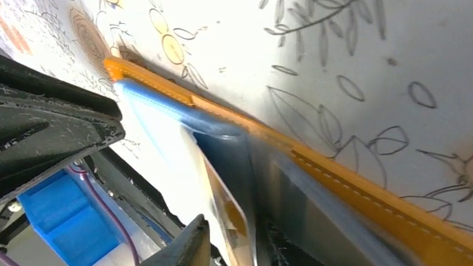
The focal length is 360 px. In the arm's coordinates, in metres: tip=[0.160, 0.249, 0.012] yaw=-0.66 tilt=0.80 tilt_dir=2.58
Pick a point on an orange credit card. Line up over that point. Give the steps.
Orange credit card: at (238, 216)
Where the gripper would land: (233, 220)
Gap right in the picture: about 0.004 m
Gap up in the picture: about 0.009 m
Picture right, in the arm's axes = (cos(yaw), sin(yaw)) = (cos(-0.66), sin(-0.66)) = (0.790, -0.613)
Picture up, in the arm's axes = (-sin(yaw), cos(yaw)) = (0.613, 0.790)
Move = gap right * picture right + gap up * picture up = 0.004 * (0.790, -0.613) + 0.009 * (0.613, 0.790) = (0.009, 0.005) m
New position = tip + move = (0.160, 0.249) + (0.009, 0.005) = (0.169, 0.254) m
Length of the move = sqrt(0.009^2 + 0.005^2) = 0.010 m
Lined up already (within 0.02 m)? 0.010 < 0.02, so yes
